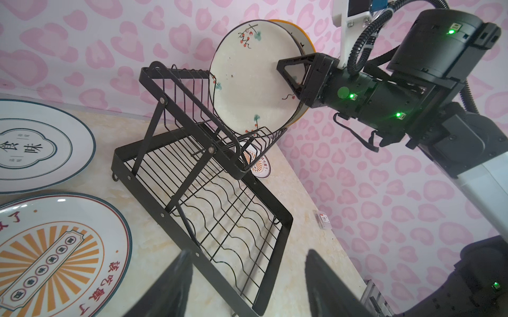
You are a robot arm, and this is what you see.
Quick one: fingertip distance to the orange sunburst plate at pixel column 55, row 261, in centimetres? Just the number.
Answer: 34.0
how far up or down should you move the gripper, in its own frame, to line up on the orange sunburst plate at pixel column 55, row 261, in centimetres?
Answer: 15.5 down
